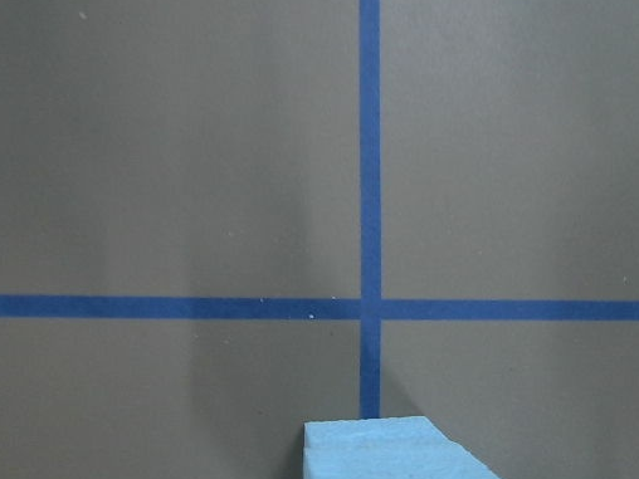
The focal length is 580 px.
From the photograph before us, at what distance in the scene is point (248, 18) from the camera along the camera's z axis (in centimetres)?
27.9

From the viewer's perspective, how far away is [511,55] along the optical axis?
0.291m

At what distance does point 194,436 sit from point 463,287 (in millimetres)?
146

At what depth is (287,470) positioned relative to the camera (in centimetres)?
27.4

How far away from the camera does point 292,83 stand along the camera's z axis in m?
0.280

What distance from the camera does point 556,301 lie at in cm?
28.9

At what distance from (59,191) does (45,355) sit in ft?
0.240

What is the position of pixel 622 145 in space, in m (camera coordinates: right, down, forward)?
(0.157, -0.049, 0.295)

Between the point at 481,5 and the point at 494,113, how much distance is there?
0.055m

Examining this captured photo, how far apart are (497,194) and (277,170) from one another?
110 mm

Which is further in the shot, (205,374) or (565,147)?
(565,147)

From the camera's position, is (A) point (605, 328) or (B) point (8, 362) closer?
(B) point (8, 362)

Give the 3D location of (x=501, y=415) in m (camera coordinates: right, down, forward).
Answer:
(0.090, 0.088, 0.285)

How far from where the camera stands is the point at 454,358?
283mm

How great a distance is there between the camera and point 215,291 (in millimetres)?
273

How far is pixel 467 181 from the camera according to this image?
0.287 metres

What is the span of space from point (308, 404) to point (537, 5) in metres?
0.229

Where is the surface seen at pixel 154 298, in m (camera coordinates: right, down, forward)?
(-0.075, 0.027, 0.271)

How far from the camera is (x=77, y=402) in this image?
0.266 metres

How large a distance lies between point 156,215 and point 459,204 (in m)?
0.145

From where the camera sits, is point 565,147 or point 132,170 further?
point 565,147
